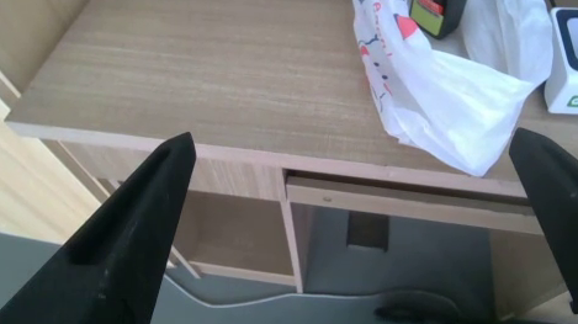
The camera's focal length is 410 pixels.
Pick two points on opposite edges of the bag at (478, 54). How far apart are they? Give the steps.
True size ≈ 19.8 cm
Edge pixels: (361, 54), (552, 54)
Size in pixels = 552 - 361 = 191 px
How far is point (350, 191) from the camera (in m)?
0.519
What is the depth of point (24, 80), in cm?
51.0
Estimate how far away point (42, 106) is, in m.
0.467
